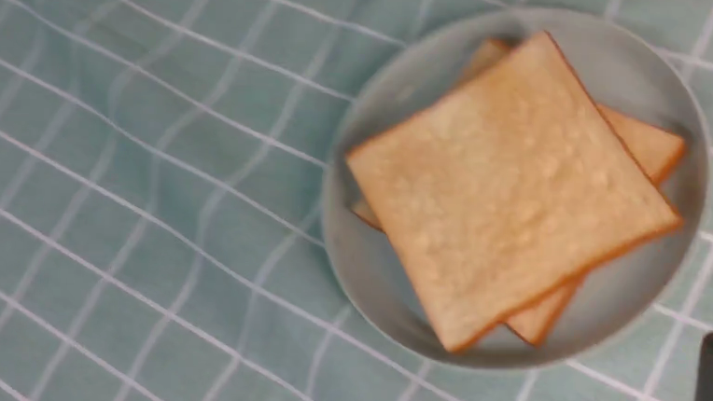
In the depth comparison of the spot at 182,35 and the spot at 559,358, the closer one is the spot at 559,358.
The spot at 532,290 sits 36.9 cm from the camera.
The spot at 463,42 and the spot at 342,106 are 7.6 cm apart.
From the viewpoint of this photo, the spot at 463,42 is 44.2 cm away.
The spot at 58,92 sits 55.7 cm from the camera.
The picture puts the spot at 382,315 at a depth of 41.7 cm.
